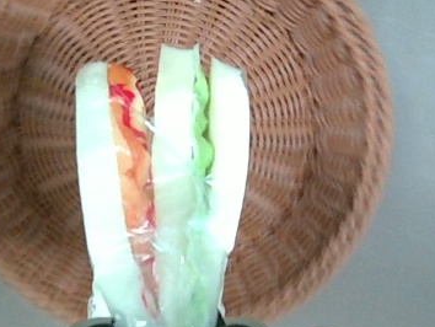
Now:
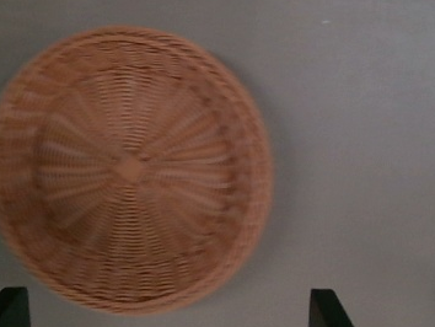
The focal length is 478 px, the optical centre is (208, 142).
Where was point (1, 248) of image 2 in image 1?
out of view
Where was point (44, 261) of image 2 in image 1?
[4, 238]
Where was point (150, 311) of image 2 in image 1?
out of view
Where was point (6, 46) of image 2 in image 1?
out of view
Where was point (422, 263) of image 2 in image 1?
out of view
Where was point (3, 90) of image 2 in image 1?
out of view
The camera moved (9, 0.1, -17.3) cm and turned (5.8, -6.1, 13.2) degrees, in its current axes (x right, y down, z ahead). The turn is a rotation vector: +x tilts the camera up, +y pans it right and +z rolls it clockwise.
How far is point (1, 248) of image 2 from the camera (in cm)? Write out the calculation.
Same point in image 1: out of view, so can't triangulate
Estimated depth ≈ 55.1 cm
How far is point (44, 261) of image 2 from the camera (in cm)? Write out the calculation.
Same point in image 1: (4, 238)
Lens distortion: small
Without the rotation = (4, 238) rotated by (-5.8, 6.1, -13.2) degrees = (88, 323)
Parallax in y = 323 − 261 = 62 px
Pixels from centre = 323 − 142 = 181 px
Depth = (focal length × move down − pixels from centre × move ahead) / parallax = (478 × 0.1 − 181 × (-17.3)) / 62 = (47.8 − (-3131.3)) / 62 = 3179.1 / 62 = 51.3 cm
